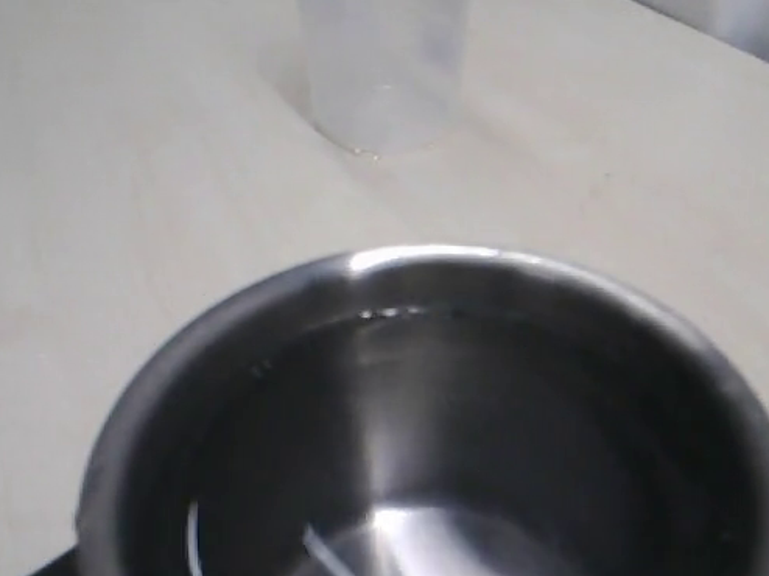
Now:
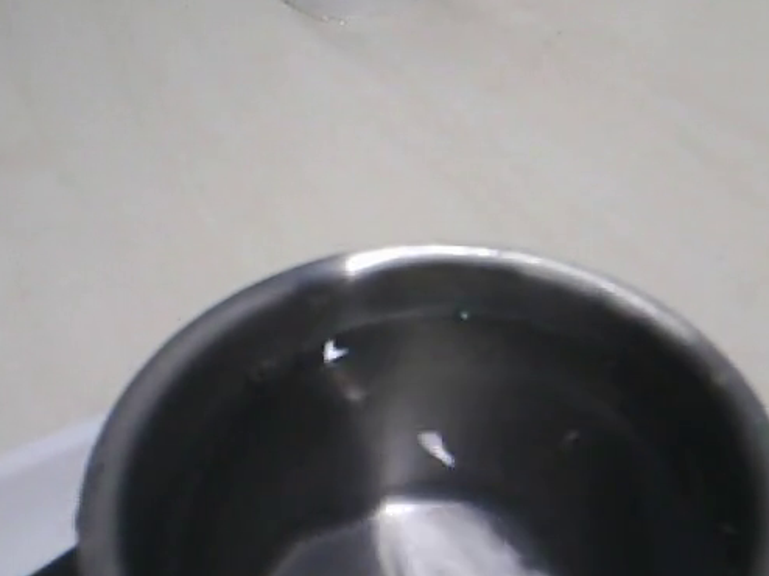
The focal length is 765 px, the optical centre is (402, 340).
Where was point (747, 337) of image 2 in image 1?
out of view
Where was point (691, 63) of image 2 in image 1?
[753, 205]
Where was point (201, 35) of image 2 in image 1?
[226, 159]
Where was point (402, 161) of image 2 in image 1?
hidden
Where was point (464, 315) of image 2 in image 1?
moved
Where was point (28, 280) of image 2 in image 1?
[18, 490]
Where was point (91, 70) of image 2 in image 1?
[108, 204]
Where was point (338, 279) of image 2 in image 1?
moved
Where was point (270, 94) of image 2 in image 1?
[295, 237]
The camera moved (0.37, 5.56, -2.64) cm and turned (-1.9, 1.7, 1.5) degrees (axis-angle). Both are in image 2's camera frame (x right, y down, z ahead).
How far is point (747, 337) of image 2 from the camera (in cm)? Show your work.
Match in image 1: out of view, so can't triangulate
Estimated depth ≈ 22.1 cm
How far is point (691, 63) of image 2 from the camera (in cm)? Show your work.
Match in image 1: (753, 205)
Lens distortion: small
With the camera's turn undone = (753, 205) rotated by (1.9, -1.7, -1.5) degrees = (724, 172)
Parallax in y = 172 − 63 = 109 px
Pixels from centre = 172 − 340 = -168 px
Depth = (focal length × move down − pixels from centre × move ahead) / parallax = (765 × 5.56 − (-168) × (-2.64)) / 109 = (4253.4 − 443.52) / 109 = 3809.88 / 109 = 35.0 cm
